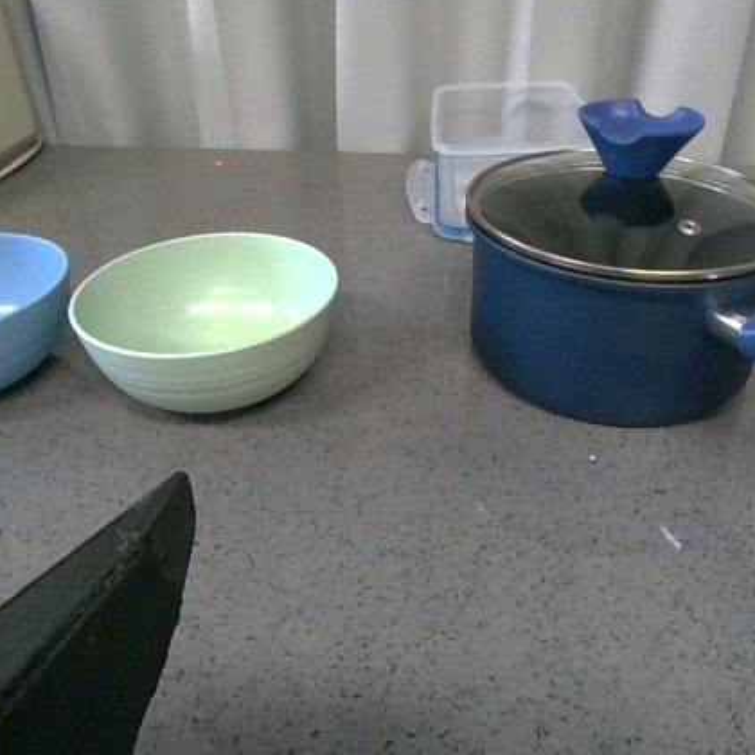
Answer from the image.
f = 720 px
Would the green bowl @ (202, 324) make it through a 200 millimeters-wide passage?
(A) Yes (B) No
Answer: (A) Yes
